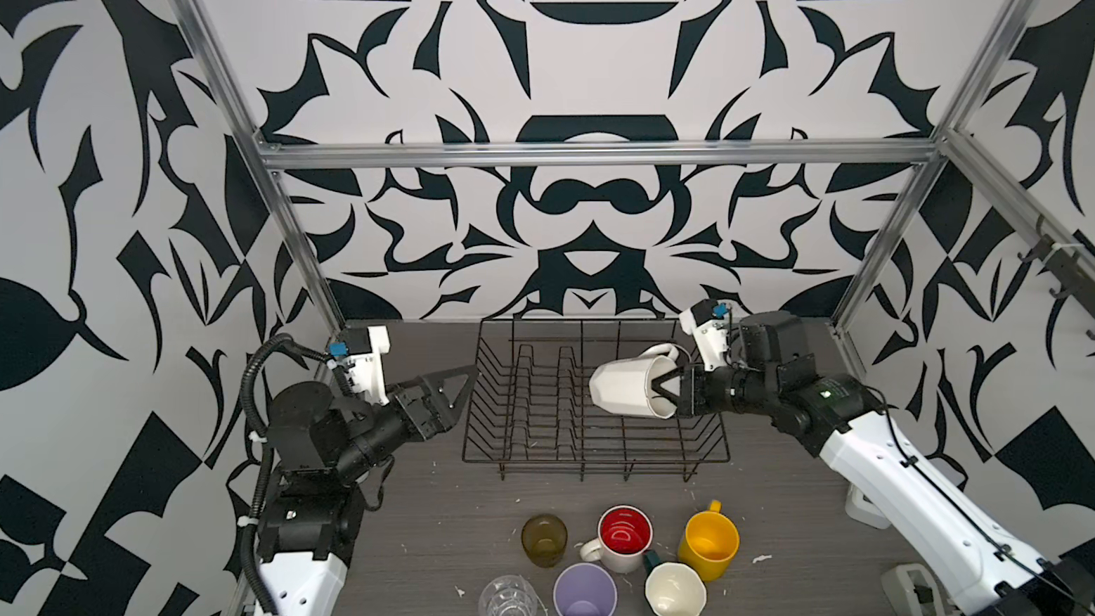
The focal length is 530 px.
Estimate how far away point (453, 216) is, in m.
1.075
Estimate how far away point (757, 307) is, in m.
1.260
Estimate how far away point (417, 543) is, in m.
0.902
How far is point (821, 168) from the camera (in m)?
1.000
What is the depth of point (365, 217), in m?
1.071
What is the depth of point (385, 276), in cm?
118.9
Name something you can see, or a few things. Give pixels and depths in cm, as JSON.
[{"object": "cream mug dark green outside", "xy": [675, 595], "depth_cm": 84.2}, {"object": "clear glass cup", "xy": [507, 604], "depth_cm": 83.6}, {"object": "lilac plastic cup", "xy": [585, 594], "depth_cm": 73.3}, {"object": "white mug red inside", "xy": [625, 531], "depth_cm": 89.7}, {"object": "yellow mug", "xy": [710, 539], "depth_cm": 88.2}, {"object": "olive green glass cup", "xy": [544, 539], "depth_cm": 89.2}]
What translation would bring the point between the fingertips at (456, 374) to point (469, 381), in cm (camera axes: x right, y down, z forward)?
2.6, 0.8, -4.9
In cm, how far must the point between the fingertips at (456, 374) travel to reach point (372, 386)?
11.1
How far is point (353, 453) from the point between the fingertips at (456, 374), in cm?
16.4
